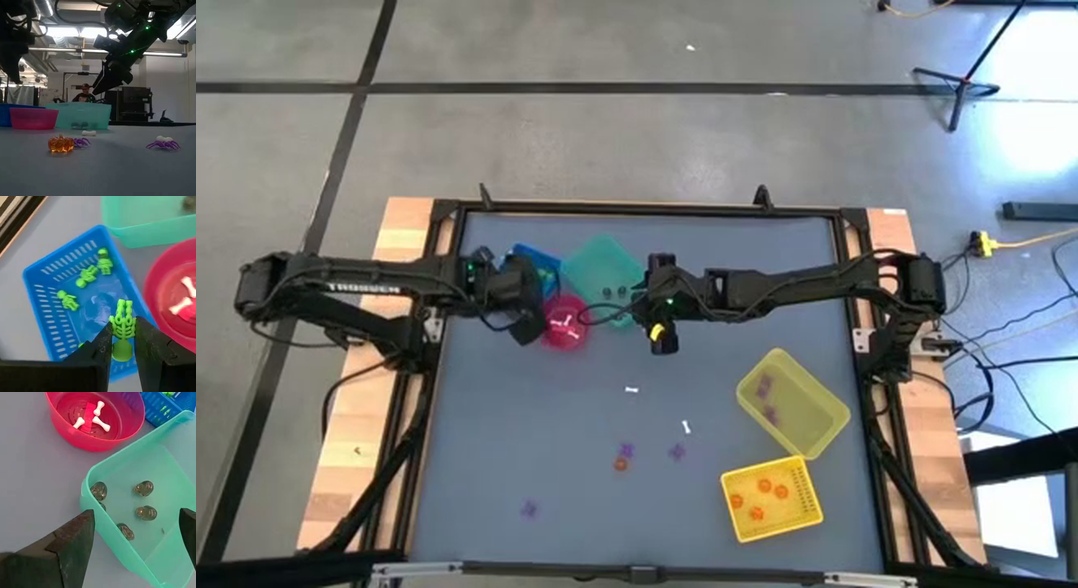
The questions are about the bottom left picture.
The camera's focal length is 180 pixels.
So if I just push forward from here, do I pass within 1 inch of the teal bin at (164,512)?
Nope.
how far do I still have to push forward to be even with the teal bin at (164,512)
Something like 12.3 centimeters.
